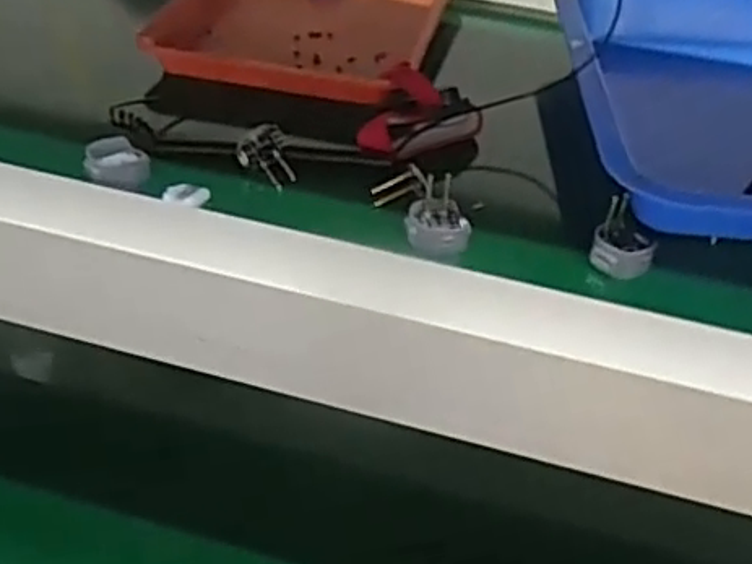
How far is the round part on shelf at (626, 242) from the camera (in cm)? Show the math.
Opposite edges: (622, 193), (622, 281)
Real span ≈ 3.8 cm
Span in the image = 281 - 193 = 88 px
Focal length ≈ 910 px
Distance from the camera = focal length · real span / span in the image = 910 · 3.8 / 88 = 39.3 cm
